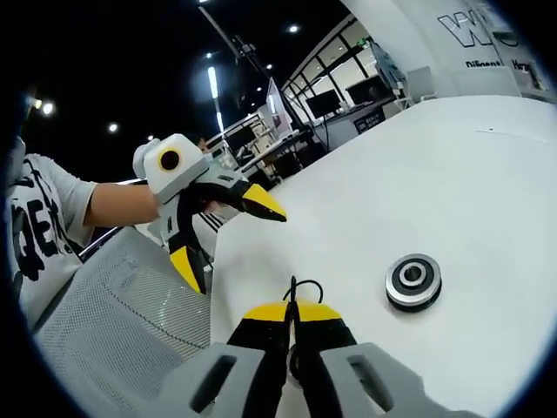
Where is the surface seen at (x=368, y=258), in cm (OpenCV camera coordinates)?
(7.8, 4.2, 16.1)

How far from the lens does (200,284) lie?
5.42 inches

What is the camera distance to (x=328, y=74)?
308.1cm

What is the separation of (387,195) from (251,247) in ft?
0.770

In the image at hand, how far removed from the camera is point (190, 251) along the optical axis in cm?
14.9

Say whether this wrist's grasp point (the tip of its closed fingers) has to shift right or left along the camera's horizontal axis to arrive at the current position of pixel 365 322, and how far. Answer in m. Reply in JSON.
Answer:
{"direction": "right", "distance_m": 0.053}

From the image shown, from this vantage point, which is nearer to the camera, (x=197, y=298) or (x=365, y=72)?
(x=197, y=298)

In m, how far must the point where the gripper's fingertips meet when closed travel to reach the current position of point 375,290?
0.067

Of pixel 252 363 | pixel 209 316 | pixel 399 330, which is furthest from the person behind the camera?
pixel 209 316

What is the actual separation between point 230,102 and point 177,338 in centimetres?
461.4

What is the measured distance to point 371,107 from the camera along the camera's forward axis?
1687mm

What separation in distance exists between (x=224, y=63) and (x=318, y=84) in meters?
2.274

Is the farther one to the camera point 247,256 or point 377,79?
point 377,79

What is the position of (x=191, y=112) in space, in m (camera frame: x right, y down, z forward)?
(-2.082, -2.216, 3.184)

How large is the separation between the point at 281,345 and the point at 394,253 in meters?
0.132

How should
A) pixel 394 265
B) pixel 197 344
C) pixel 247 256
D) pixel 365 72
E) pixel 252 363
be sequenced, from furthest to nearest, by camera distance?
pixel 365 72 → pixel 247 256 → pixel 197 344 → pixel 394 265 → pixel 252 363

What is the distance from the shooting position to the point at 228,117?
4.249 meters

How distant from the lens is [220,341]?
15.8 cm

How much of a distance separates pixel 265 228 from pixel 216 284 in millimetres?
143

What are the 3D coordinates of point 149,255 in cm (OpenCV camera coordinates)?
(-22.8, 6.8, 23.9)

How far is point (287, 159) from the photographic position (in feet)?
10.433

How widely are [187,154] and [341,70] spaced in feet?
13.276

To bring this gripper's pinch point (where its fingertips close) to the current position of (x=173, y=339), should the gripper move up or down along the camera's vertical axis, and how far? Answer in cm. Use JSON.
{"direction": "down", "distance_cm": 9.0}

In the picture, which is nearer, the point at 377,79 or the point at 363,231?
the point at 363,231

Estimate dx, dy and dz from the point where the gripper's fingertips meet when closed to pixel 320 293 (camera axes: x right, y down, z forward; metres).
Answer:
(0.027, 0.011, 0.033)

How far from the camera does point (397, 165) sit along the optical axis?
10.93 inches

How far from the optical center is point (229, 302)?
21.4cm
